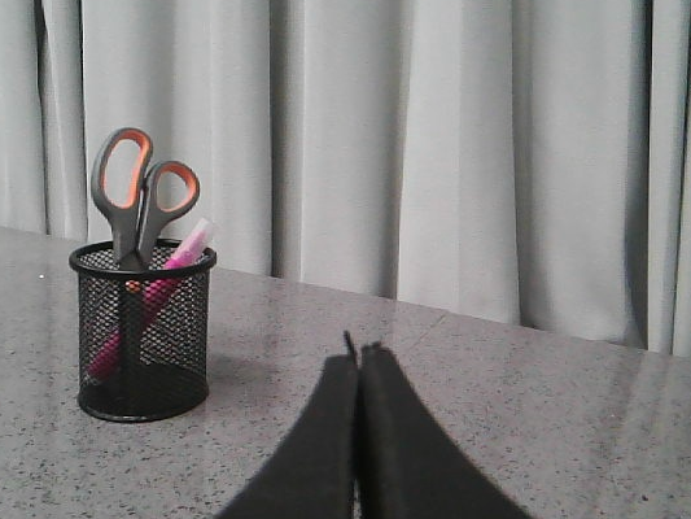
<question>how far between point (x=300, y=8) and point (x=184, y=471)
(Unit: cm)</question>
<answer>About 52 centimetres</answer>
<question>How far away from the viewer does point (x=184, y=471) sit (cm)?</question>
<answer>About 36 centimetres</answer>
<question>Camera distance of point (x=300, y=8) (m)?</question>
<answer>About 0.69 metres</answer>
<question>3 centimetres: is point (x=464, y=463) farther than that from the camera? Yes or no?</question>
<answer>Yes</answer>
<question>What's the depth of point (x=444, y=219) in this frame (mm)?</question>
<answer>About 645 millimetres</answer>
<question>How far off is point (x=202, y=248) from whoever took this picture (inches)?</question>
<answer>About 17 inches</answer>
